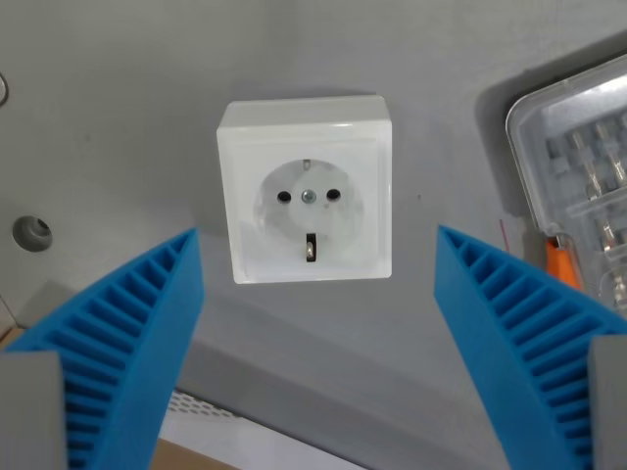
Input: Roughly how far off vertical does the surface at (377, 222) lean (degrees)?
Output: 65
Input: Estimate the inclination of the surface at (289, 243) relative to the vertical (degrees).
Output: 23
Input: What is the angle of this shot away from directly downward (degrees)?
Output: 24
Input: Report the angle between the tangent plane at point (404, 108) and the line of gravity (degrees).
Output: 90
